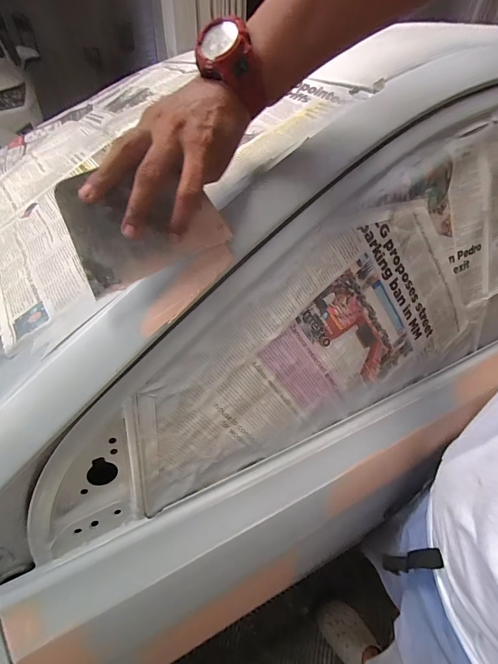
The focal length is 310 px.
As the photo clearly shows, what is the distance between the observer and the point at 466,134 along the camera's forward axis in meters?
0.430

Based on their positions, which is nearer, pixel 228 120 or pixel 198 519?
pixel 228 120

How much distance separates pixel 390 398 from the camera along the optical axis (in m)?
0.497

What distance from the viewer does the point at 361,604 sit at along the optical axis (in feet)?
3.259

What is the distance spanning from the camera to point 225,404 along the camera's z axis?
382mm

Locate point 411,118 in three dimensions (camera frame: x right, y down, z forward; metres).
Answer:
(0.202, -0.264, 0.387)

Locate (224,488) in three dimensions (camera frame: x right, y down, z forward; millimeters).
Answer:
(-33, 209, 414)

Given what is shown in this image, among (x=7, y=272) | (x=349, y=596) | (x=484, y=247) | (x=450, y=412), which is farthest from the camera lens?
(x=349, y=596)

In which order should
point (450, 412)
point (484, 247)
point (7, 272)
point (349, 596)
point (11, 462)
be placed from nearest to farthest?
1. point (11, 462)
2. point (7, 272)
3. point (484, 247)
4. point (450, 412)
5. point (349, 596)

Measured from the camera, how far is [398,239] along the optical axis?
0.416 meters

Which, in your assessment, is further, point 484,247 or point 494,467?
point 484,247

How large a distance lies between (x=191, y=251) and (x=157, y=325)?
0.272 feet

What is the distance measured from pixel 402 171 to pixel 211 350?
0.329m

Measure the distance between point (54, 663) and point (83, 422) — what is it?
30.2 cm

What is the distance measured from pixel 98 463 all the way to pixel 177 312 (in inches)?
7.97

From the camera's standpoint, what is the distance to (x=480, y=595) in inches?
12.21

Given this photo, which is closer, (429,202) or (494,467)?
(494,467)

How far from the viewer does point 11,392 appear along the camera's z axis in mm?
317

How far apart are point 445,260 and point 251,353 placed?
326 mm

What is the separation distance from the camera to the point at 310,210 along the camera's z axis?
0.358m

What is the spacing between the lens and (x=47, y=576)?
347 mm

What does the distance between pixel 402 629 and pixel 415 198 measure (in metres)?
0.648

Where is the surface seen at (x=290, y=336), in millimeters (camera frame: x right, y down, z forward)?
(52, 5, 391)
